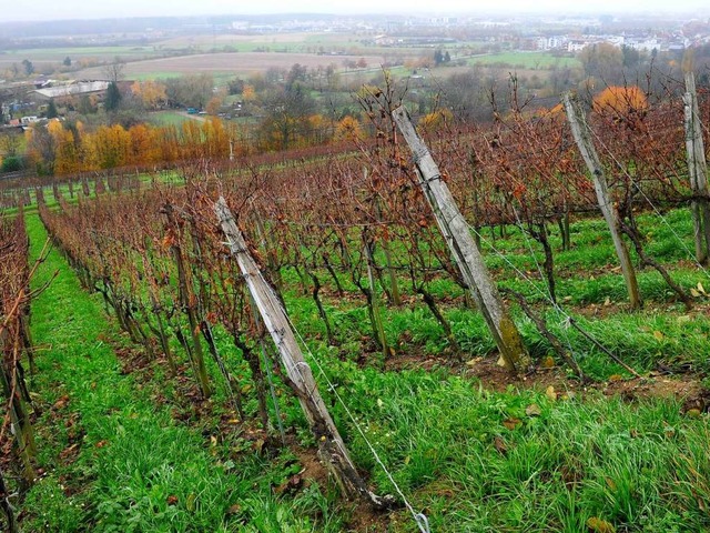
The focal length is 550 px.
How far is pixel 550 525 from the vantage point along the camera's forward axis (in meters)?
3.09

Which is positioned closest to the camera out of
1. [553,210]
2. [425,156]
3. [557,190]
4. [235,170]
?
[425,156]

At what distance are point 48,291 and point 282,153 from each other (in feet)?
113

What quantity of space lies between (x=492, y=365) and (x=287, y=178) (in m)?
21.2

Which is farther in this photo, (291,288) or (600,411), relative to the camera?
(291,288)

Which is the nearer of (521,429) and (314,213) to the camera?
(521,429)

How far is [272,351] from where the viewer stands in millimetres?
7395

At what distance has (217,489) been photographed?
4227 mm

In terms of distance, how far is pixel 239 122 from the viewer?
234 ft

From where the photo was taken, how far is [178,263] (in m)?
6.13

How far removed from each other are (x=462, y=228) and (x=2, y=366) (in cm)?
475

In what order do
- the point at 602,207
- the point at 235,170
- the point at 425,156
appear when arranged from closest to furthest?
the point at 425,156
the point at 602,207
the point at 235,170

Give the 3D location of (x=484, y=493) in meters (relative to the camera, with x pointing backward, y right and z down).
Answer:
(-3.49, 0.81, 1.43)

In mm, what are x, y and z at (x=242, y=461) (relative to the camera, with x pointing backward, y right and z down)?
(-4918, -998, 1726)

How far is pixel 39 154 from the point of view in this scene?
205ft

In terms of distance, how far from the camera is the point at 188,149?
6012cm

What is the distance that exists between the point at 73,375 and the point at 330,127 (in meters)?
52.8

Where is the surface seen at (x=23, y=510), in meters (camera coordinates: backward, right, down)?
(-4.74, -2.83, 2.08)

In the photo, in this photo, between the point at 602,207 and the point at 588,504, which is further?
the point at 602,207

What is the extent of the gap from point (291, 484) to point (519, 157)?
27.9 ft

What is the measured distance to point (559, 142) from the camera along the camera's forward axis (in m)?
12.3

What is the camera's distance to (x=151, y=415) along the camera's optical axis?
6.10m

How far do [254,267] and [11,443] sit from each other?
3.81 meters
